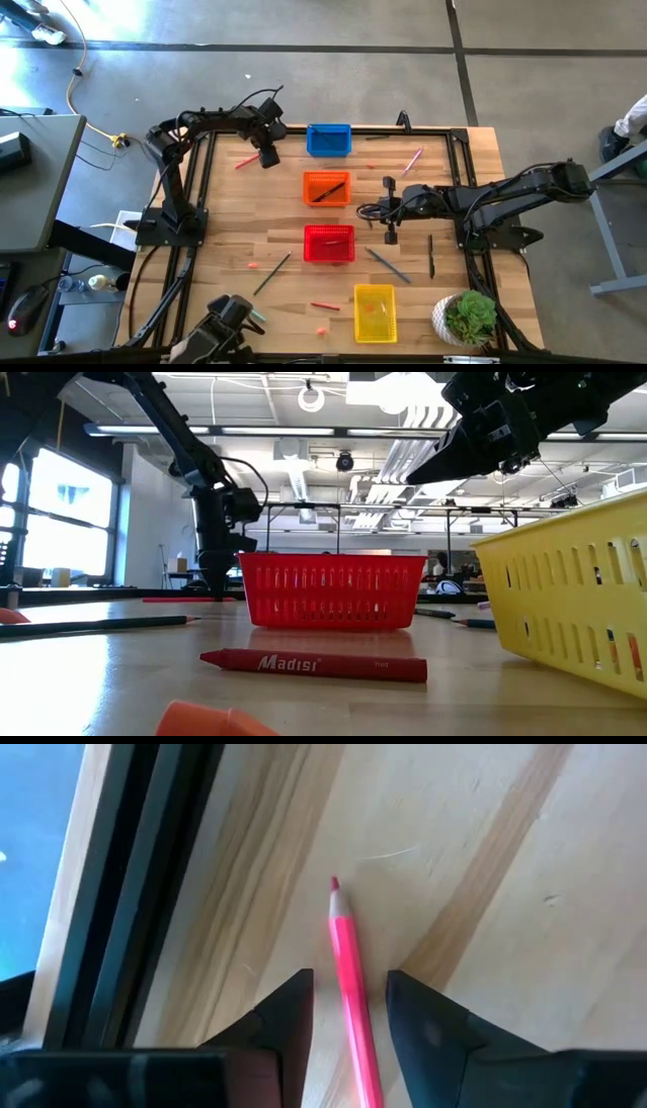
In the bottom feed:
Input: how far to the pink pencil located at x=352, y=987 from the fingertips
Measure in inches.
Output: 0.5
